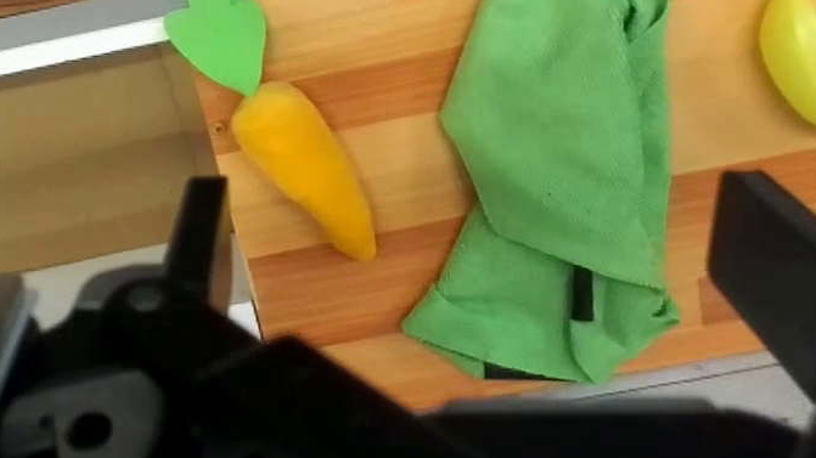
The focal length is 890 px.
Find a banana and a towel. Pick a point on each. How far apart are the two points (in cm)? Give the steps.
Banana: pixel (812, 64), depth ≈ 42.3 cm
Towel: pixel (570, 130), depth ≈ 44.4 cm
Offset in the image plane ≈ 11.3 cm
Depth offset = 44.4 - 42.3 = 2.1 cm
Total distance = sqrt(offset in the image plane^2 + depth offset^2) = sqrt(11.3^2 + 2.1^2) = 11.5 cm
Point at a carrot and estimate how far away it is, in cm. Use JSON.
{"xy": [309, 165], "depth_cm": 44.2}
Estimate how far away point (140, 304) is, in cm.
11.2
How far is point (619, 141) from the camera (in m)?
0.442
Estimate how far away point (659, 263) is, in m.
0.454
